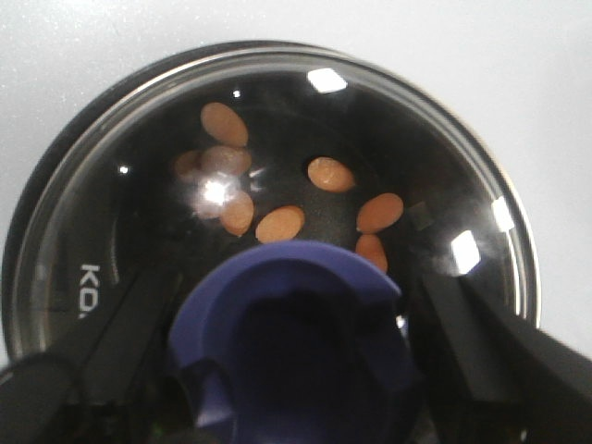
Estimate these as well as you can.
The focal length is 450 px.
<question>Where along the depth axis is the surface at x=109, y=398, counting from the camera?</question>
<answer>Seen from the camera, the surface at x=109, y=398 lies at a depth of 70mm.</answer>
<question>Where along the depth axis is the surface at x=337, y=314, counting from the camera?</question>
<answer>Seen from the camera, the surface at x=337, y=314 lies at a depth of 101mm.</answer>
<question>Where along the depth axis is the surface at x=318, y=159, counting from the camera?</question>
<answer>Seen from the camera, the surface at x=318, y=159 lies at a depth of 220mm.</answer>
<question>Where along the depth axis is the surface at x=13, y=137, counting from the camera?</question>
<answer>Seen from the camera, the surface at x=13, y=137 lies at a depth of 215mm.</answer>
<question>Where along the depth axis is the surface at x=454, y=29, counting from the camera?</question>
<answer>Seen from the camera, the surface at x=454, y=29 lies at a depth of 240mm.</answer>
